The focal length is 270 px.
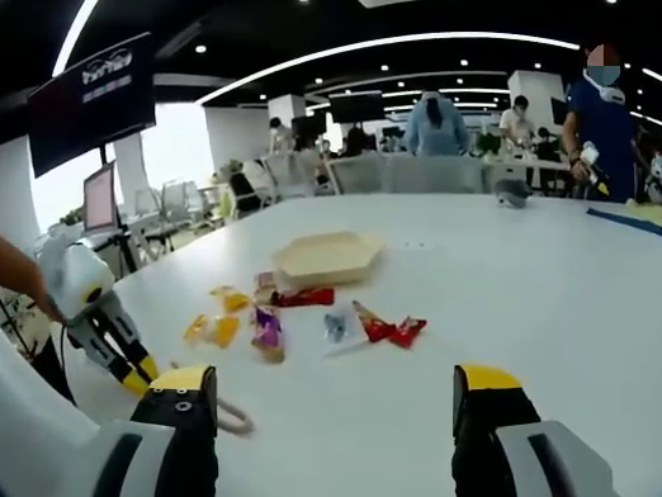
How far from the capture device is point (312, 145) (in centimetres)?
233.4

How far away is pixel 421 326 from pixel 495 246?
317mm

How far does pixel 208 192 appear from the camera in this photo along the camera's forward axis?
4.444 m

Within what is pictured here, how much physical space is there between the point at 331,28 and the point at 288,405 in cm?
430.4

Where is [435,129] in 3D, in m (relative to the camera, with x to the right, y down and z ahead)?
(0.918, -1.043, 2.071)

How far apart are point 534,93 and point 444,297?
5.767 meters

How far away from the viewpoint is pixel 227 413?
0.700 ft

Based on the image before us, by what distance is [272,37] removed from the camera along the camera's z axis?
3015 millimetres

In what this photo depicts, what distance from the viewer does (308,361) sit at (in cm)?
28.1

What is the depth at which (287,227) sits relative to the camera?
0.819m

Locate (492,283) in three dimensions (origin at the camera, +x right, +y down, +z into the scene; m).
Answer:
(0.252, 0.056, 0.363)

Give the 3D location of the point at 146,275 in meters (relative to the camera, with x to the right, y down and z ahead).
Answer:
(-0.494, 0.075, 0.593)

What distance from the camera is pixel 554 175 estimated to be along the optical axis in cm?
284.7

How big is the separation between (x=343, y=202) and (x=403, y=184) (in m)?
0.308

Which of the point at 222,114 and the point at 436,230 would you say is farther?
the point at 222,114

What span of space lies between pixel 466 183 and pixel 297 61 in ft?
12.389

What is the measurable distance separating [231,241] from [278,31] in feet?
12.348

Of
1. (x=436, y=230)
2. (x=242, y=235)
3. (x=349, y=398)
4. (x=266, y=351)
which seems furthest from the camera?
(x=242, y=235)

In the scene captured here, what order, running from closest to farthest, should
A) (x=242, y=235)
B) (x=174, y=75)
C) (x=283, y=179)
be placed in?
1. (x=242, y=235)
2. (x=283, y=179)
3. (x=174, y=75)

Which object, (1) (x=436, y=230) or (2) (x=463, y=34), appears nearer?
(1) (x=436, y=230)

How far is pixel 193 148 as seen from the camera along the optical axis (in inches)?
187.61

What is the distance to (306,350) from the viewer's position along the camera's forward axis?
0.300 meters

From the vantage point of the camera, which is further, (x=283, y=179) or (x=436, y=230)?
(x=283, y=179)
